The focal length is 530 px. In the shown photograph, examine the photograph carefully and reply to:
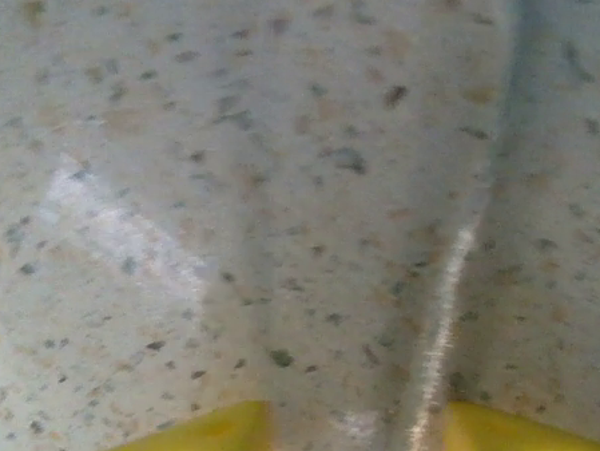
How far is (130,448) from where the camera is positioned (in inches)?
2.93

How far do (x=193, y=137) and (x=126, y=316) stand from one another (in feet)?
0.114

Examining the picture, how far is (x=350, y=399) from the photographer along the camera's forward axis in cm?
9.2

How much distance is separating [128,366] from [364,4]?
0.074 meters

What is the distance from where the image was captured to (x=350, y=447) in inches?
3.72

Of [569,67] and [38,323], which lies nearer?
[569,67]

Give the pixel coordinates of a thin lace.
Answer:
(438,349)

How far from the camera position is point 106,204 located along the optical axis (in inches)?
3.56

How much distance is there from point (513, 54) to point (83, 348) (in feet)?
0.290

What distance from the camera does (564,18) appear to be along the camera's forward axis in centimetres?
7.1

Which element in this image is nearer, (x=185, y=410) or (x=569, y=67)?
(x=569, y=67)

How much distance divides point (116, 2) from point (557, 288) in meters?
0.082

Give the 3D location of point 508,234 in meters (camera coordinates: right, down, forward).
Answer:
(0.033, 0.001, 0.080)

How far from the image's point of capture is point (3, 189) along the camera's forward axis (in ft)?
0.305

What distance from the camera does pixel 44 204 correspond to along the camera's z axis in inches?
3.64

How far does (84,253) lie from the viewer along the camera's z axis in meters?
0.094

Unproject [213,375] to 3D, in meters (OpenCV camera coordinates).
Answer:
(-0.015, 0.027, 0.095)
